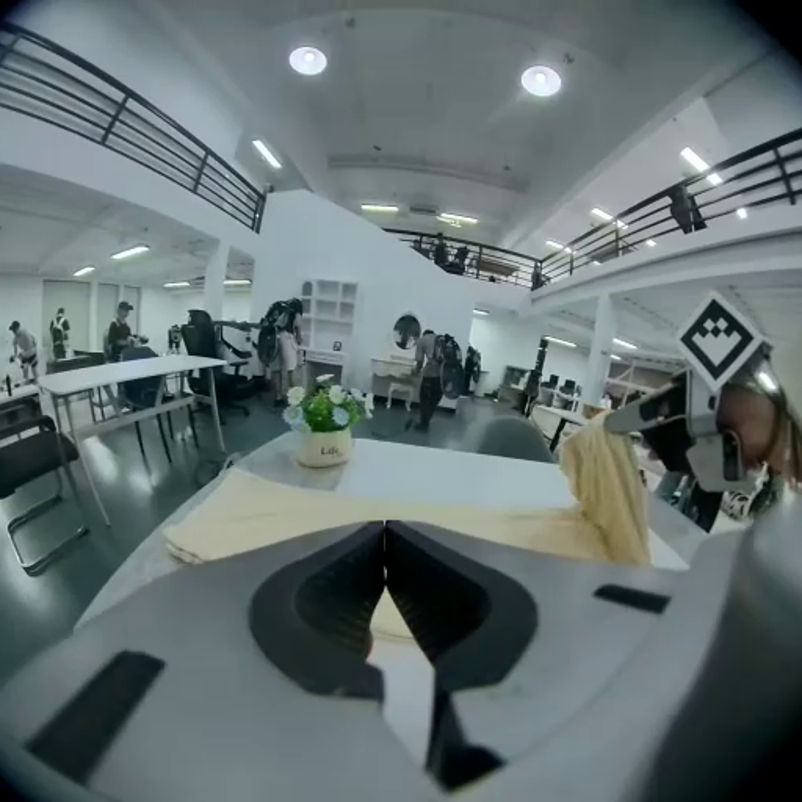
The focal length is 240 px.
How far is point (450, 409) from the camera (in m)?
4.179
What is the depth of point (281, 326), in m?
2.712
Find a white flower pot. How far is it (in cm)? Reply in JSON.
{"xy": [323, 450], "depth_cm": 48.4}
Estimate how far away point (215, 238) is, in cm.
275.6
